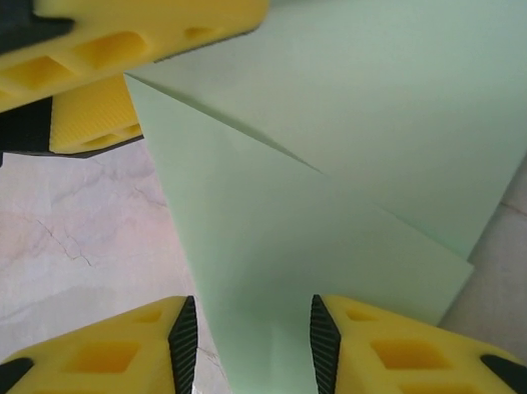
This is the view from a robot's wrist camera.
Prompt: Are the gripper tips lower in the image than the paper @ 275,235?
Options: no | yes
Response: yes

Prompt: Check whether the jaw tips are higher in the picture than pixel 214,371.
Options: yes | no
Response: yes

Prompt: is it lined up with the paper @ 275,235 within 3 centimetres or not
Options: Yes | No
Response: Yes

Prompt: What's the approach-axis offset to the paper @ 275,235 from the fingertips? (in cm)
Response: 1.9 centimetres.

